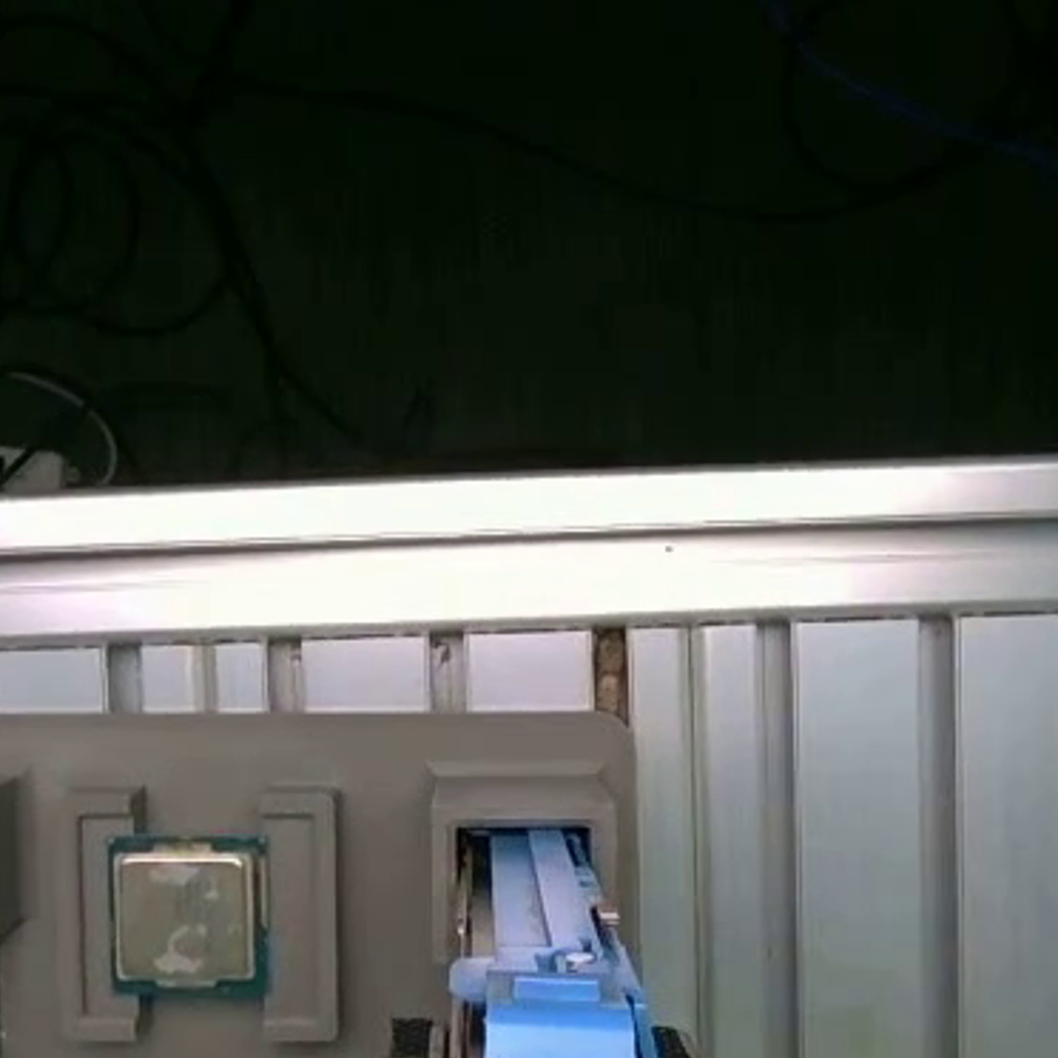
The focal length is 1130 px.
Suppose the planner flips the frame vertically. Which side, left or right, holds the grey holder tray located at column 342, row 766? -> Left
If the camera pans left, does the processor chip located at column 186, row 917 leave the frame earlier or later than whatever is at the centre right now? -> Later
